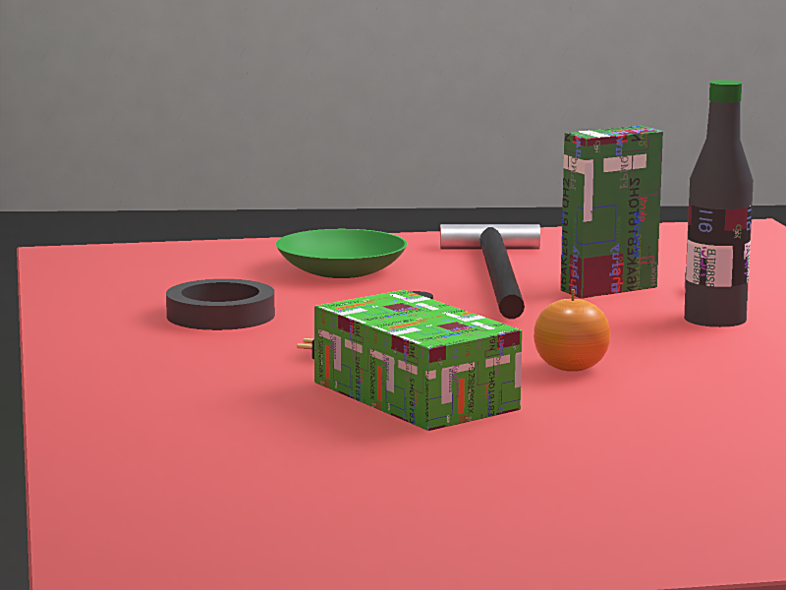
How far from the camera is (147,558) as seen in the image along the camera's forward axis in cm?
136.6

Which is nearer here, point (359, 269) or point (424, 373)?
point (424, 373)

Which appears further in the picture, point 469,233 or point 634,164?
point 469,233

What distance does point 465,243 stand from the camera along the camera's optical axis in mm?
2239

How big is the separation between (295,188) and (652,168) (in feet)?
11.181

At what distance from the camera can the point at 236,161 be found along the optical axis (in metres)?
5.386

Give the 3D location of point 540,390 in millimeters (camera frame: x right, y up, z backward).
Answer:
(127, -82, -1738)

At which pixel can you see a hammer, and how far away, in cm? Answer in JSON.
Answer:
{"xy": [495, 256], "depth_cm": 211.2}

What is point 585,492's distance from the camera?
149.4cm

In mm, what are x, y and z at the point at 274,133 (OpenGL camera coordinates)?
(-314, 429, -5373)

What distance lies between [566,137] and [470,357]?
45.5 centimetres

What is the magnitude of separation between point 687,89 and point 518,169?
0.497 meters

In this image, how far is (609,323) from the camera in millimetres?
1953

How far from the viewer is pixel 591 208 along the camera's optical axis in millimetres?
2023

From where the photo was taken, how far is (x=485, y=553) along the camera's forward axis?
4.518 feet

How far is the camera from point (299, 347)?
1.835m

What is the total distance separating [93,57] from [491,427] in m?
3.824

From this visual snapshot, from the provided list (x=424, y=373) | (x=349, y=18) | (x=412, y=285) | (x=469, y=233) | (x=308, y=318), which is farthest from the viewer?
(x=349, y=18)
